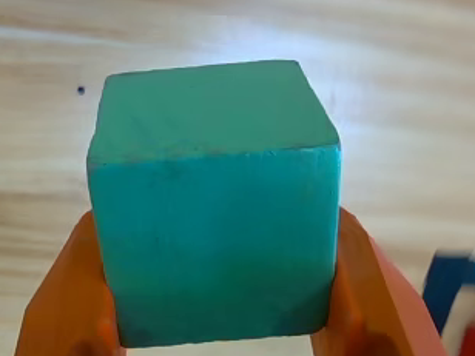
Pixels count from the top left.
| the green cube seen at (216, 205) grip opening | 4 cm |
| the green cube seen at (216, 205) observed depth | 10 cm |
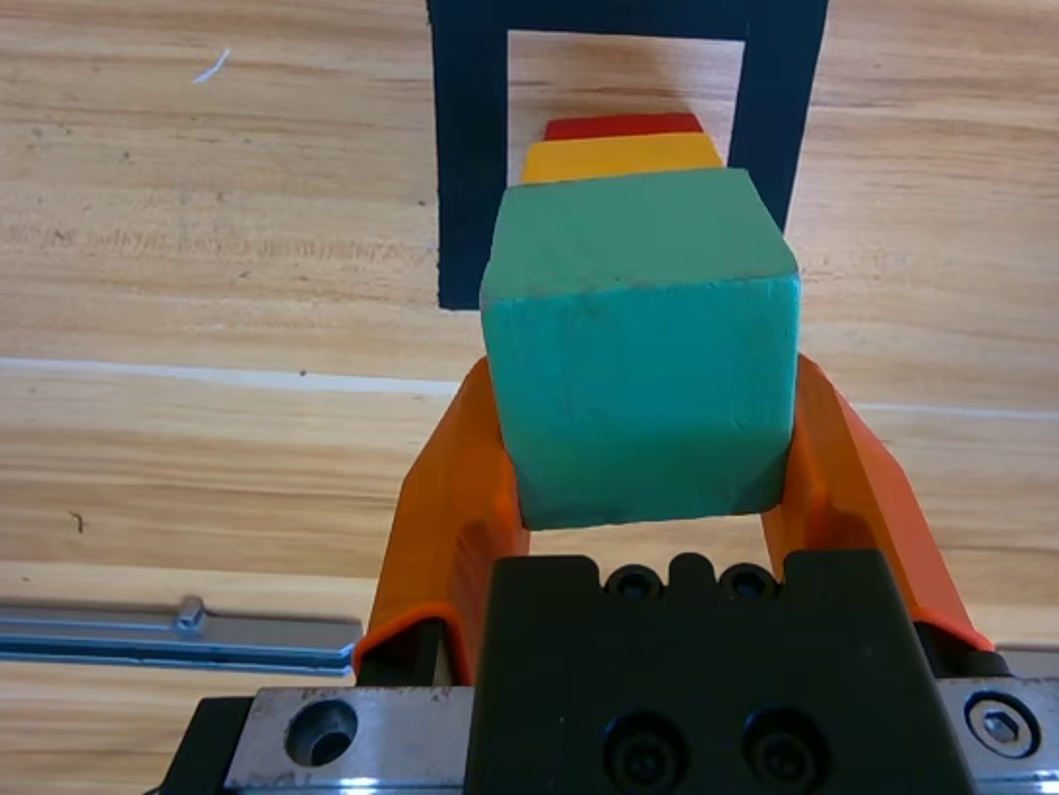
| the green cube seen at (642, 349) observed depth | 10 cm |
